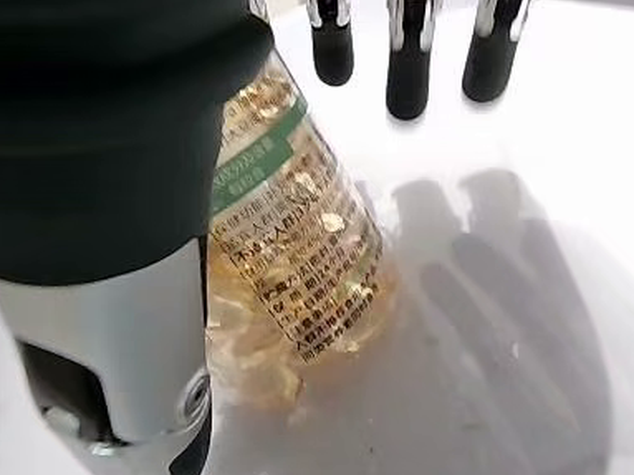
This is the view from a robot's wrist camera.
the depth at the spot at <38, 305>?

It's roughly 6.8 cm from the lens.

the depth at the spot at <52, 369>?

It's roughly 7.5 cm from the lens.

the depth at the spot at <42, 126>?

It's roughly 5.3 cm from the lens.

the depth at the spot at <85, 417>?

It's roughly 7.9 cm from the lens.

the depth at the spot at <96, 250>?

It's roughly 6.5 cm from the lens.

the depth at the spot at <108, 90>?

It's roughly 5.3 cm from the lens.

